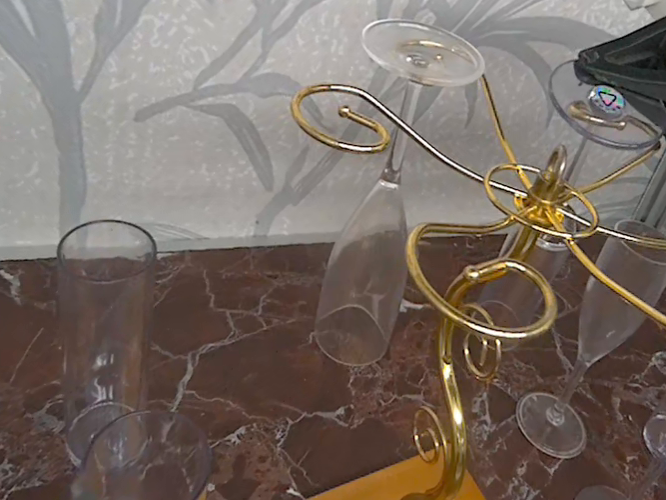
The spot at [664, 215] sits 39 in from the camera.
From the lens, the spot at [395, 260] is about 17 in away.
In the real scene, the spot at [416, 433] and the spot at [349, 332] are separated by 7 in, point to point.
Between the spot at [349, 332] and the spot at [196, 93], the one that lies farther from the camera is the spot at [196, 93].
